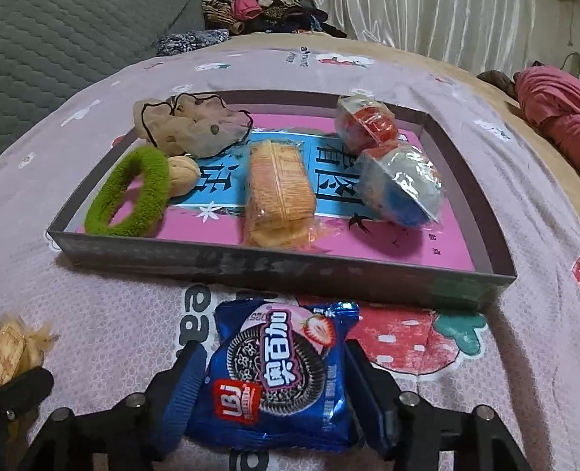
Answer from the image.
Depth estimate for pixel (476, 332), please.
Answer:
12.7 centimetres
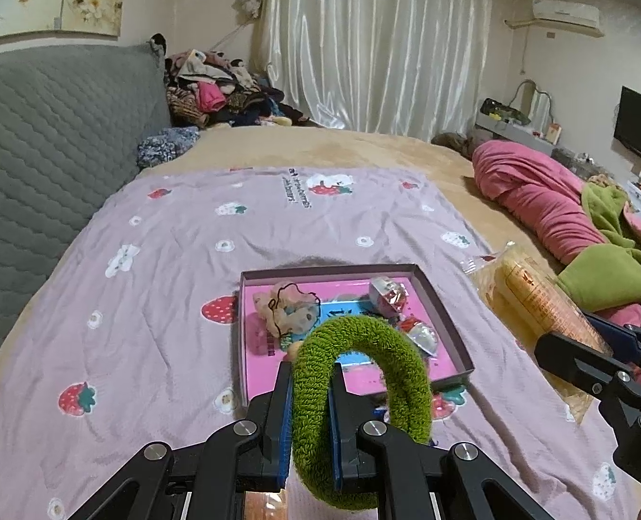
Depth estimate for pixel (491, 123), please.
Answer:
237.0 centimetres
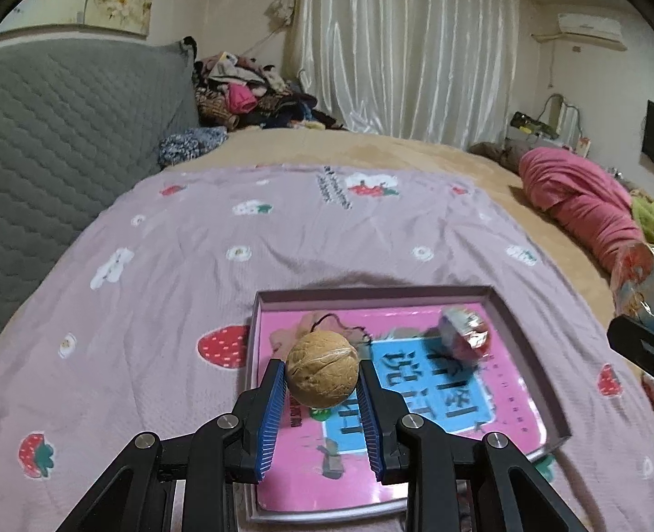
Depth estimate for pixel (406, 95), please.
Answer:
208.2 centimetres
